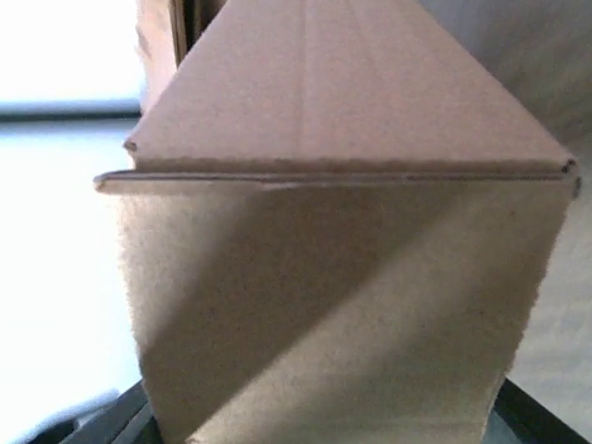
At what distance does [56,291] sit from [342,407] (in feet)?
2.69

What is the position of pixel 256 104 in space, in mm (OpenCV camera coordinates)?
(-5, -15, 63)

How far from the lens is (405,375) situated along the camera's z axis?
6.6 cm

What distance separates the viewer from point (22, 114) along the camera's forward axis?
843 mm

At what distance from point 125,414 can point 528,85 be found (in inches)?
6.89

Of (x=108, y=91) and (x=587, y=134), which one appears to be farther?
(x=108, y=91)

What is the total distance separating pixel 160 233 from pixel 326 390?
0.105ft

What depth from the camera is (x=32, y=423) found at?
2.383ft

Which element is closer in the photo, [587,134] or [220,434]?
[220,434]

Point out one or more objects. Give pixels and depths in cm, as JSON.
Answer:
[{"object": "box", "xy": [343, 237], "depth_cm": 5.4}]

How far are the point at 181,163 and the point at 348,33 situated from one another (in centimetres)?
5.4

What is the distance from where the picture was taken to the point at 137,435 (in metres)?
0.07

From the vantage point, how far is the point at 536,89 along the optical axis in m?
0.18

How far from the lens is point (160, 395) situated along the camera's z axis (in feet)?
0.23

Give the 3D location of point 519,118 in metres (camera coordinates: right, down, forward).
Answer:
(0.027, -0.013, 0.059)

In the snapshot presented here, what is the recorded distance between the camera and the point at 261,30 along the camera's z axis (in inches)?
3.68

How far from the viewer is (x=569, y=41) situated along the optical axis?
163mm
